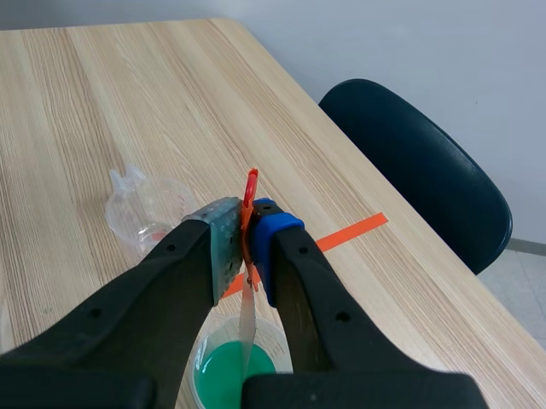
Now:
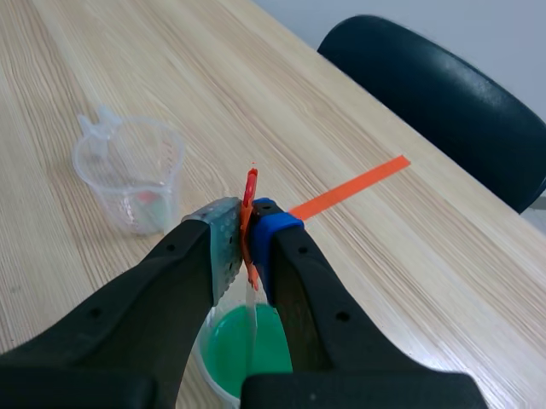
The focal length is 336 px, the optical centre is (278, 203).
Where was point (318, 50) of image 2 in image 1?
[319, 104]
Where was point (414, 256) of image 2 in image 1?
[378, 307]
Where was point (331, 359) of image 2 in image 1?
on the gripper
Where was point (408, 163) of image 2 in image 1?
[385, 220]
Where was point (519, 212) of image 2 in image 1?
[476, 273]
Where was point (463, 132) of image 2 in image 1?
[437, 196]
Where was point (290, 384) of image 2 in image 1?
on the gripper
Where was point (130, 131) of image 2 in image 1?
[152, 186]
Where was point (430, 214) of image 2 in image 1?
[398, 270]
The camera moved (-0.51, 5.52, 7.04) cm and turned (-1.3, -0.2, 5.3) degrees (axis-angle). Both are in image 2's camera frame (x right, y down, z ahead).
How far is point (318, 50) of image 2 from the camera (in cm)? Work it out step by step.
Same point in image 1: (319, 104)
Lens distortion: small
With the camera's turn undone = (319, 104) rotated by (1.3, 0.2, -5.3) degrees = (311, 92)
Shift in y = 92 − 50 = 42 px
Pixels from centre = 92 − 203 = -111 px
Depth = (focal length × move down − pixels from centre × move ahead) ÷ shift = (336 × 5.52 − (-111) × 7.04) ÷ 42 = (1854.72 − (-781.44)) ÷ 42 = 2636.16 ÷ 42 = 62.8 cm
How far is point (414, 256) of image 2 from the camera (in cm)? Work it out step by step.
Same point in image 1: (378, 307)
Lens distortion: small
With the camera's turn undone = (378, 307) rotated by (1.3, 0.2, -5.3) degrees = (387, 289)
Shift in y = 289 − 256 = 33 px
Pixels from centre = 289 − 203 = 86 px
Depth = (focal length × move down − pixels from centre × move ahead) ÷ shift = (336 × 5.52 − 86 × 7.04) ÷ 33 = (1854.72 − 605.44) ÷ 33 = 1249.28 ÷ 33 = 37.9 cm
